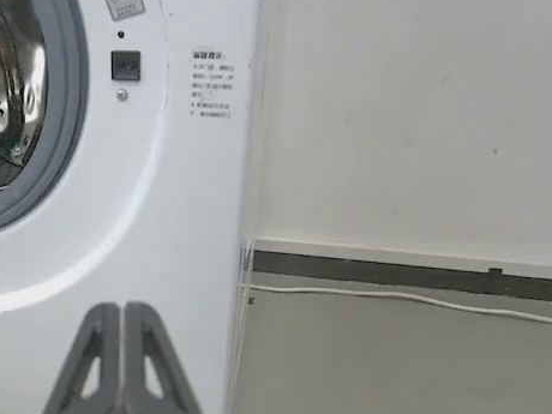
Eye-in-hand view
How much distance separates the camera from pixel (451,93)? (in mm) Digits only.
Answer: 986
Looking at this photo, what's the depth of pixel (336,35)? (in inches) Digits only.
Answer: 37.5
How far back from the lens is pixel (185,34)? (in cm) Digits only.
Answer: 42.0
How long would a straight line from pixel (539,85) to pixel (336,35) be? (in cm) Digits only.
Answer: 29.0
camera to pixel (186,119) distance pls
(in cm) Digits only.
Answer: 44.4
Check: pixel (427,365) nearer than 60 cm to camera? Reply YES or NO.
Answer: NO
